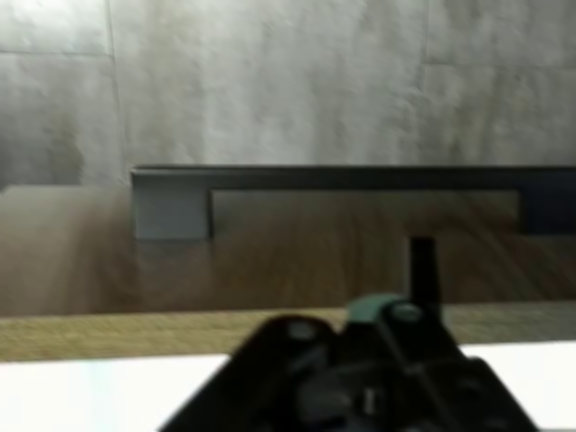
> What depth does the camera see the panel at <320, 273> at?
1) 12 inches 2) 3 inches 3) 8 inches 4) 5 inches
1
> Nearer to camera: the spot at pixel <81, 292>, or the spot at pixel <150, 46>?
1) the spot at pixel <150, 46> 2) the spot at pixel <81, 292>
2
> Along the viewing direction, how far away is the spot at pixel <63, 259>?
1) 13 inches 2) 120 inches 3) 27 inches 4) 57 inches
1
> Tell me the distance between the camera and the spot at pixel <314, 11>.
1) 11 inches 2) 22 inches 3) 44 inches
3
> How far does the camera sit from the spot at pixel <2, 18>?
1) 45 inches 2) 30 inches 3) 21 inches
1
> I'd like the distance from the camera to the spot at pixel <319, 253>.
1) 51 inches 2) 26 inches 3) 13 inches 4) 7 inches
3
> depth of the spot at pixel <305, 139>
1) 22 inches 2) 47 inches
2
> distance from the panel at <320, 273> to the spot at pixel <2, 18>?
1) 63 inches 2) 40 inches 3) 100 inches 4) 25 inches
2
